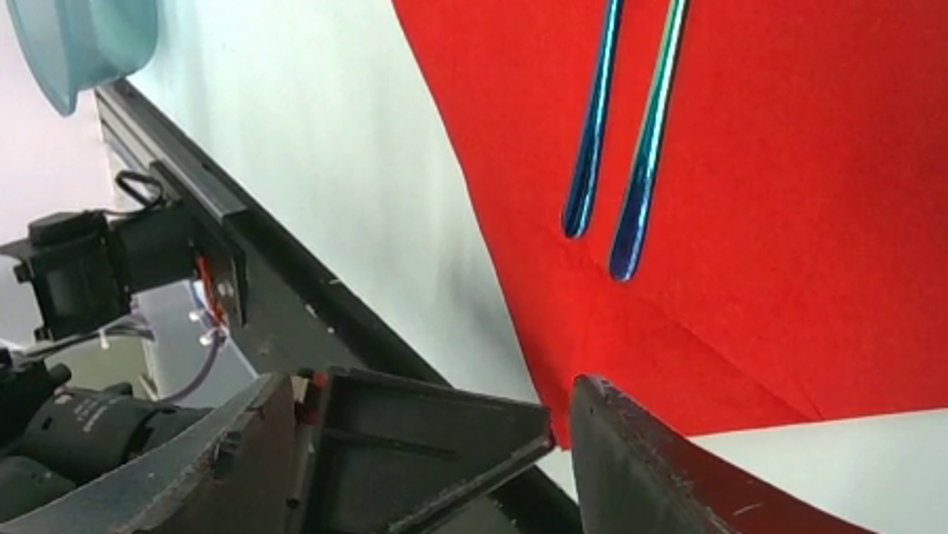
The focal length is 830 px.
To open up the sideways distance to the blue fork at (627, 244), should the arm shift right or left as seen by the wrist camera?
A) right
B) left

B

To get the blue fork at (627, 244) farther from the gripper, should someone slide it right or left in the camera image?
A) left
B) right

B

